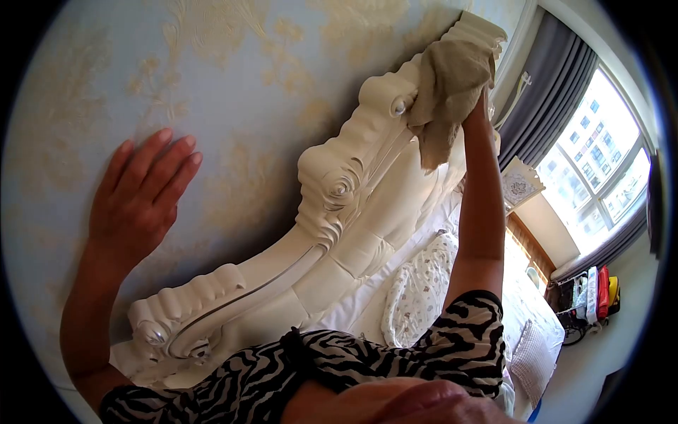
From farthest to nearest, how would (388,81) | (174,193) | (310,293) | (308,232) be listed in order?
(310,293)
(308,232)
(388,81)
(174,193)

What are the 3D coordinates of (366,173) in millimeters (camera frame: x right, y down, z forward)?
(50, -46, 312)

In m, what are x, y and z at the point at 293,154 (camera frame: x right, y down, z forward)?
(-0.057, -0.076, 0.317)

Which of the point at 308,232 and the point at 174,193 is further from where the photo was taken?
the point at 308,232

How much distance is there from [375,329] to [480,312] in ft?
2.939

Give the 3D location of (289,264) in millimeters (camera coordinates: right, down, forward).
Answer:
(-70, 99, 349)

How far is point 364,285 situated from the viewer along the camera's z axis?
1.066 m

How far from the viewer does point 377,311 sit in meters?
1.022

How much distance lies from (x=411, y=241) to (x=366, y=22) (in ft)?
4.227

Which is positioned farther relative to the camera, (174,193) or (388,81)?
(388,81)

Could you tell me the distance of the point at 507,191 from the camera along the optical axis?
1676mm

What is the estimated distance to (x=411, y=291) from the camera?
3.272 feet

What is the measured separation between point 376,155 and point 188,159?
24.4cm

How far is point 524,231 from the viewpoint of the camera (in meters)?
2.204

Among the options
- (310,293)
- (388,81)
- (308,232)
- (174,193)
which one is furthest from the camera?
(310,293)

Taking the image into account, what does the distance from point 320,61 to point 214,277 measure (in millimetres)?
323

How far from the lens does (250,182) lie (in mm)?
287

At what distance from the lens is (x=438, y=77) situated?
0.848ft

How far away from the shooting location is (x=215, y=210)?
0.271 metres

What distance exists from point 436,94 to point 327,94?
0.556 feet

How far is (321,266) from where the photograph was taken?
0.426m

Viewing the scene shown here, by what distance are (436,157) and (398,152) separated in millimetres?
75
